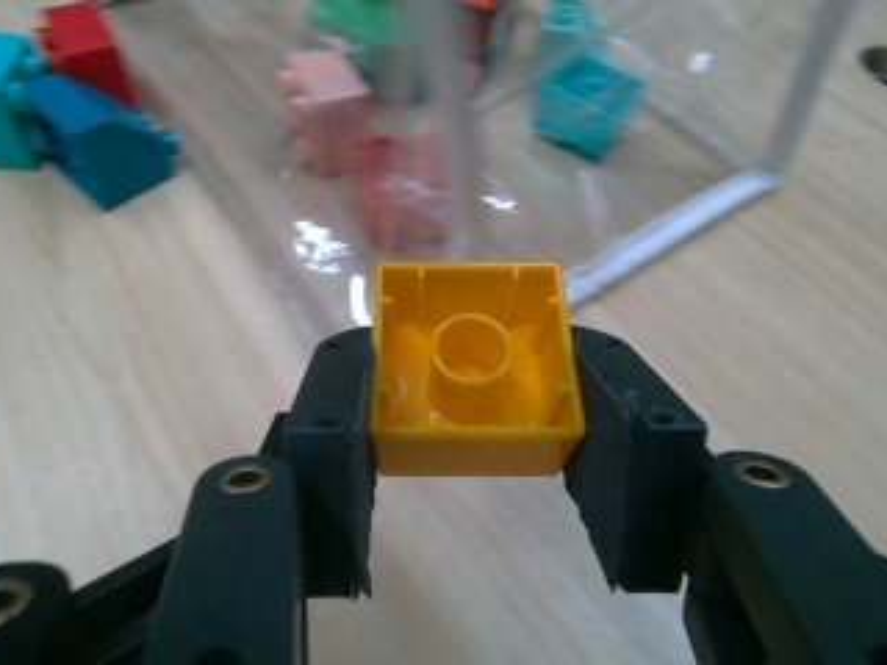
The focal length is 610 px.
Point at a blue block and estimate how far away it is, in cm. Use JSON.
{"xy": [115, 153], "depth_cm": 19.1}
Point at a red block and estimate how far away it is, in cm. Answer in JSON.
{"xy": [78, 40], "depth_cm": 20.2}
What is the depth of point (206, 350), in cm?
17.5
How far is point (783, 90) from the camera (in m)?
0.289
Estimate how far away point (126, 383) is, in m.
0.167
